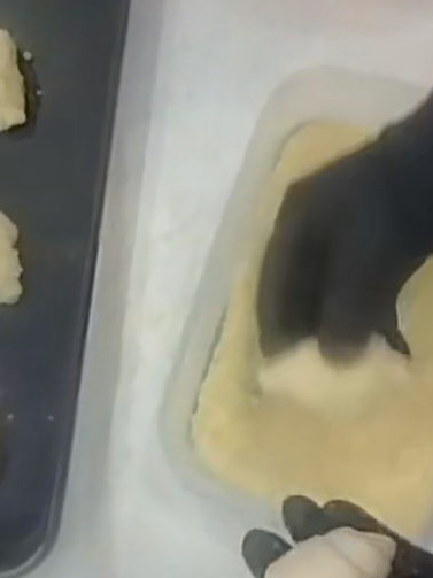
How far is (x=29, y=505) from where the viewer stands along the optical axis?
0.491 meters

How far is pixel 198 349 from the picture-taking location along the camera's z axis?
1.563 feet

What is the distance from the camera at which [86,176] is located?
0.536 m

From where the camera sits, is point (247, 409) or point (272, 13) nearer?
point (247, 409)

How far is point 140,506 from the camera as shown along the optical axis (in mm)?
493

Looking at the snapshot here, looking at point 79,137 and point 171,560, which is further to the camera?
point 79,137

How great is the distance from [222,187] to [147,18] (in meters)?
0.116

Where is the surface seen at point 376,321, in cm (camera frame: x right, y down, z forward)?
(7.5, 1.5, 41.7)

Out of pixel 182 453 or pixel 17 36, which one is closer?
pixel 182 453

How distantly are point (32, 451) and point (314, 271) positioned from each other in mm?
197

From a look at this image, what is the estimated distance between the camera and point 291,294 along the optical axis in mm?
413

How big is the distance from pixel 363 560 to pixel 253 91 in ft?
0.947

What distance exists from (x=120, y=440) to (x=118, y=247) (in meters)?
0.109

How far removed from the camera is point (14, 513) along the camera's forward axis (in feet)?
1.609

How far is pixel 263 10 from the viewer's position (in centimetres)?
53.5

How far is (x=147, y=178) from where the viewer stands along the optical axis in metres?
0.524

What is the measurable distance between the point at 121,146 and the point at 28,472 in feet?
0.632

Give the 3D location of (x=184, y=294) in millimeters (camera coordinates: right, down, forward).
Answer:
(-18, 3, 509)

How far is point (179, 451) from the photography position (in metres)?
0.470

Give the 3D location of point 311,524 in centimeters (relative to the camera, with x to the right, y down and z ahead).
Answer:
(3.9, 9.6, 36.3)

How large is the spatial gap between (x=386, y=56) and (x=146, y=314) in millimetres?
205
